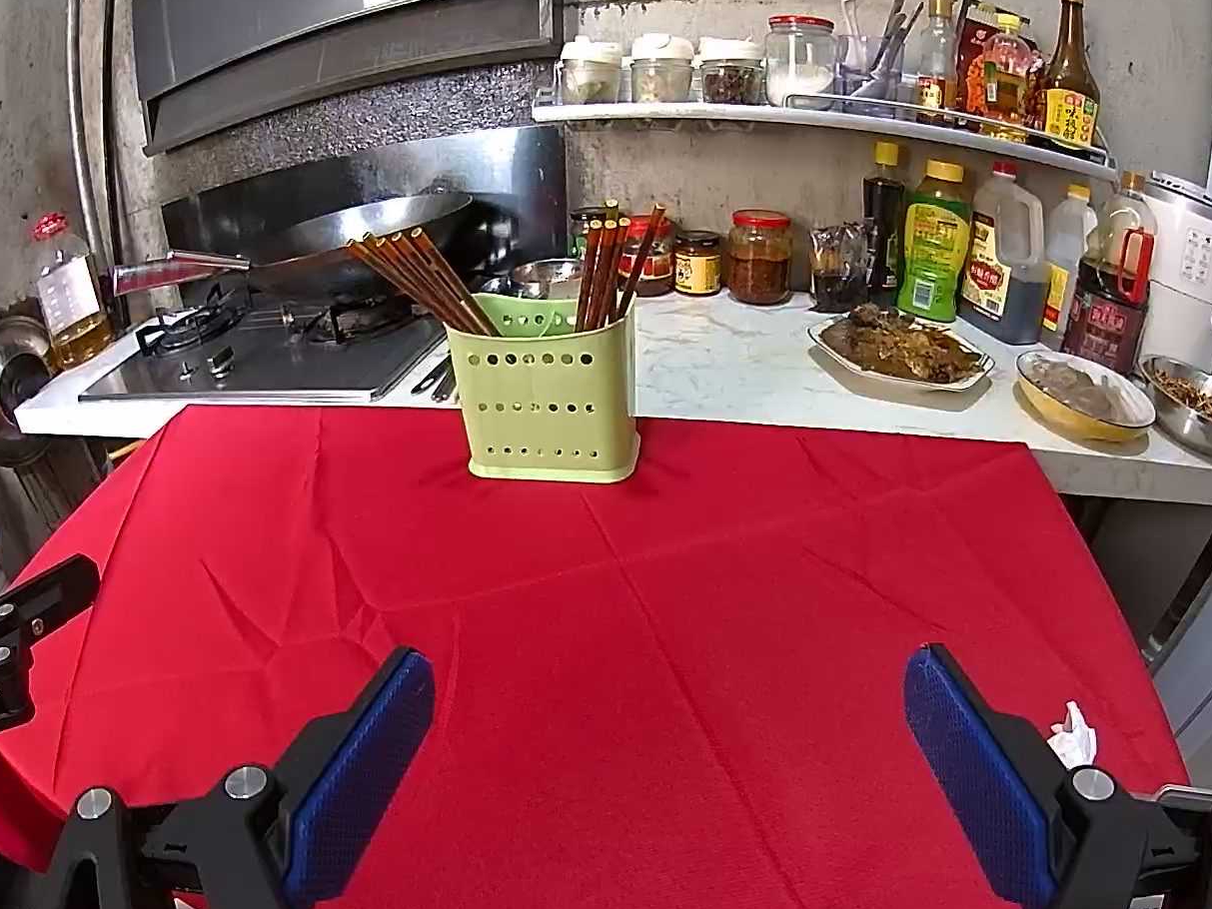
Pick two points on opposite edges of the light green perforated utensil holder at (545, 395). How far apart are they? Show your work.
True size ≈ 15.1 cm
Edge pixels: (543, 301), (543, 479)
Size in pixels = 479 − 301 = 178 px
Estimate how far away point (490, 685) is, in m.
0.336
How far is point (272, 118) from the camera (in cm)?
80.2
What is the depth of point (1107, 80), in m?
0.618
